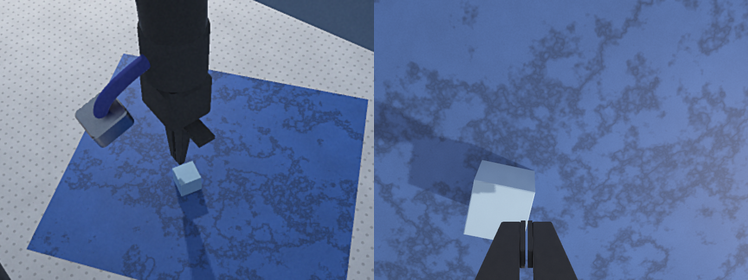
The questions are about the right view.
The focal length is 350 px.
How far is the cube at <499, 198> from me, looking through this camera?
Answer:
0.150 meters.
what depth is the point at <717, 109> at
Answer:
0.176 meters.
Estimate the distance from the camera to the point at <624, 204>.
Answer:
0.186 meters.
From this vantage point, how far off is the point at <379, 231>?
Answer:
0.179 meters.
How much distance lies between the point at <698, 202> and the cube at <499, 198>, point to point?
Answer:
0.105 meters.
